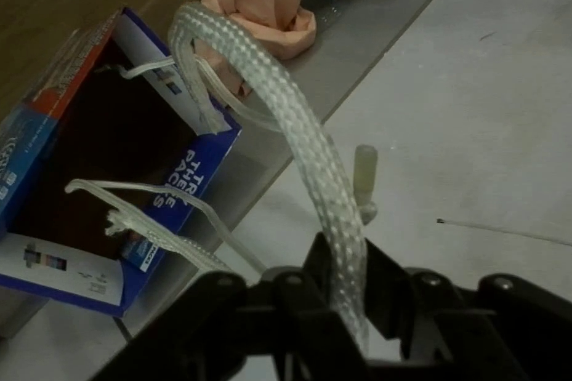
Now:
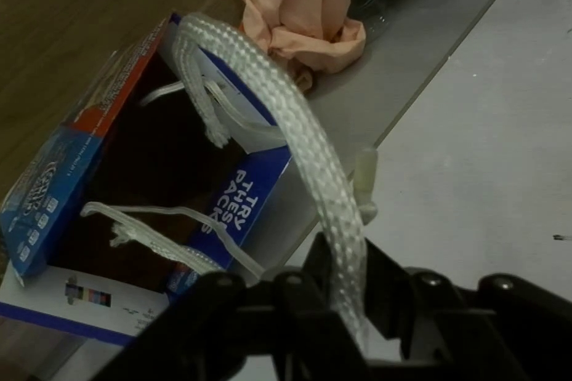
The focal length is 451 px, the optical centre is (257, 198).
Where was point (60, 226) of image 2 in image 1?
[19, 197]
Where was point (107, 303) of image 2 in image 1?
[63, 268]
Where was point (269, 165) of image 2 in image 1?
[216, 147]
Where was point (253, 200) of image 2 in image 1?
[200, 178]
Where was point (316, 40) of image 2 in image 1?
[268, 29]
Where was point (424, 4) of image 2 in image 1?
out of view
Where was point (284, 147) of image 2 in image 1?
[229, 131]
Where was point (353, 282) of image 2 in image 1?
on the gripper
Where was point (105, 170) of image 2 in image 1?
[65, 144]
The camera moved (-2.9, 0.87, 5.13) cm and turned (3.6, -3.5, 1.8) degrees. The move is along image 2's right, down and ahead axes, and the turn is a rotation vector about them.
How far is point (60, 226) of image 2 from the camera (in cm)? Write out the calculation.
Match in image 1: (19, 197)
Lens distortion: small
Without the rotation = (19, 197) rotated by (-3.6, 3.5, -1.8) degrees = (53, 232)
Disparity in x = 53 - 60 = -7 px, too small to triangulate
Estimated depth ≈ 35.6 cm
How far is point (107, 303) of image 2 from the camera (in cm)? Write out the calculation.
Match in image 1: (63, 268)
Lens distortion: small
Without the rotation = (63, 268) rotated by (-3.6, 3.5, -1.8) degrees = (95, 301)
Disparity in x = 95 - 107 = -12 px
Pixels from centre = 95 - 257 = -162 px
Depth = (focal length · move right - pixels from centre · move ahead) / disparity = (451 · (-2.9) - (-162) · 5.13) / (-12) = (-1307.9 - (-831.06)) / (-12) = -476.84 / (-12) = 39.7 cm
